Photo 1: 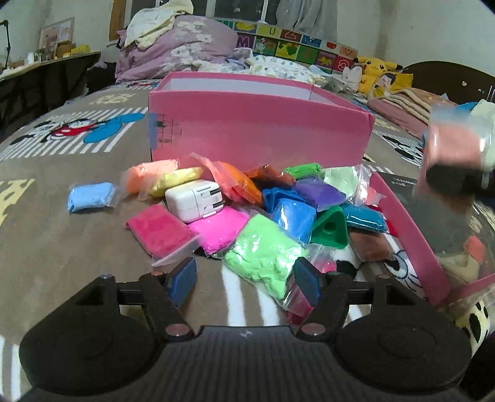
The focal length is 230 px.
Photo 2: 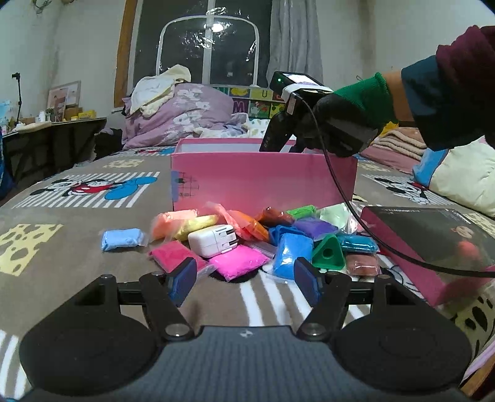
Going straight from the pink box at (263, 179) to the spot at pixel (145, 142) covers 1.046 m.
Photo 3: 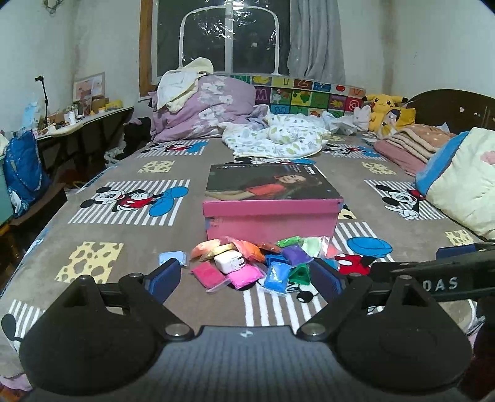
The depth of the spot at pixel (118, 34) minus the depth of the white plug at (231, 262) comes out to 0.966 m.
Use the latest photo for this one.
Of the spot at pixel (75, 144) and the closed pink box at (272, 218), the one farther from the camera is the spot at pixel (75, 144).
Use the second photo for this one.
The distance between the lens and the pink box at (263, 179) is 0.298 m.
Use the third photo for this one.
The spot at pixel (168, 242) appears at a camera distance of 0.478 m.
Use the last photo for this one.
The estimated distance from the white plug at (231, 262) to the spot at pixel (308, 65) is 1.775 m.
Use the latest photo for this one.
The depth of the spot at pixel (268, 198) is 0.435 m.
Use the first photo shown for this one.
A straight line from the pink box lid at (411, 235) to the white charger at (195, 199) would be 0.231 m long.
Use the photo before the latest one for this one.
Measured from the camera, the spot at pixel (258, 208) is 0.310 m away.
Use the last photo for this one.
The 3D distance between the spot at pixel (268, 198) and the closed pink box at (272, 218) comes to 0.041 m.
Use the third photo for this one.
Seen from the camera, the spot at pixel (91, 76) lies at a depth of 1.503 m.
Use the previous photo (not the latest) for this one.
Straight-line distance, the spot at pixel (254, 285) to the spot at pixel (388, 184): 0.609 m.
